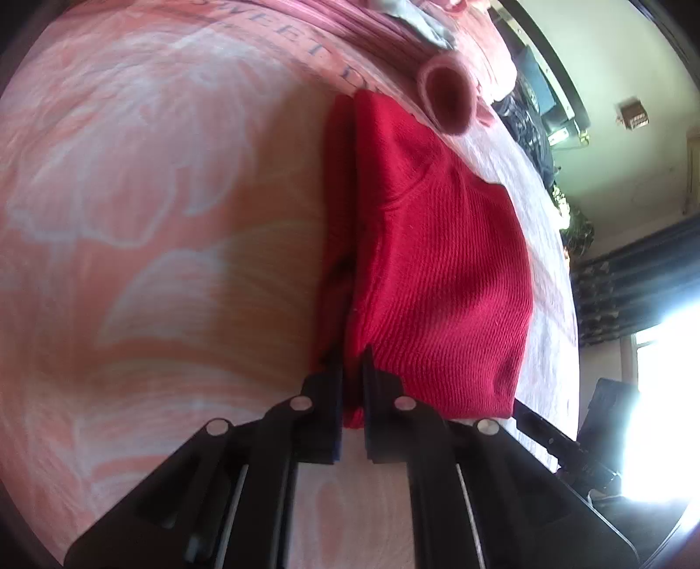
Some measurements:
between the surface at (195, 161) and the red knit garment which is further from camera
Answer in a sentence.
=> The red knit garment sits farther back.
